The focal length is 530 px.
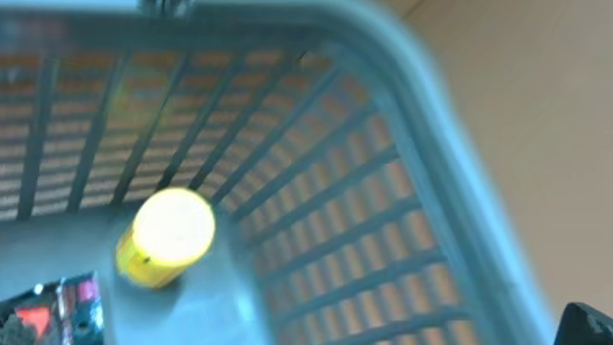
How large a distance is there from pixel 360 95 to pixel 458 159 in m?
0.073

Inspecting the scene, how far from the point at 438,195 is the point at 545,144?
32.8cm

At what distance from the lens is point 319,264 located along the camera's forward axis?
39.9 cm

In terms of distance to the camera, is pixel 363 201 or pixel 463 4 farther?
pixel 463 4

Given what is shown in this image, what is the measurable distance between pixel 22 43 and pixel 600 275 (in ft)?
1.877

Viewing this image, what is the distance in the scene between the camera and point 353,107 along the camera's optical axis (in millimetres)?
341

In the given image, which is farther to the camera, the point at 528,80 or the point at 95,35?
the point at 528,80

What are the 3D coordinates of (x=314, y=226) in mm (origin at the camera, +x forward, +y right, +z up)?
(394, 6, -39)

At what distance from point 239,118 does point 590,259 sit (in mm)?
414

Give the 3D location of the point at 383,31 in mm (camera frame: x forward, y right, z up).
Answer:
(326, 47, 87)

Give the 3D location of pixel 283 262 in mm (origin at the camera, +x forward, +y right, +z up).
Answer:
(429, -19, -71)

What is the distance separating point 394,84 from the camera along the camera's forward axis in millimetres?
328

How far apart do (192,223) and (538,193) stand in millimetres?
398

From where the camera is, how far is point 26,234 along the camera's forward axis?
0.409 meters

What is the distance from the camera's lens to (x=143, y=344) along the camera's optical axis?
0.426 m

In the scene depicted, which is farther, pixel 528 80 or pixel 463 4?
pixel 463 4

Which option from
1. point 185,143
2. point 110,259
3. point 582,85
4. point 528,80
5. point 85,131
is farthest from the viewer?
point 528,80

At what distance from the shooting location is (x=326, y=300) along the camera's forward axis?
15.86 inches

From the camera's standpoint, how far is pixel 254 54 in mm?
329

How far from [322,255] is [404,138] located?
4.65 inches

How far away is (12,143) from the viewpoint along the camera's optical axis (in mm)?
310

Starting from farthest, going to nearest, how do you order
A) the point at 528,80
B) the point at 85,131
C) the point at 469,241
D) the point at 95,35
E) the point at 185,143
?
the point at 528,80, the point at 185,143, the point at 85,131, the point at 469,241, the point at 95,35

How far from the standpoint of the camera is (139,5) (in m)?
0.257
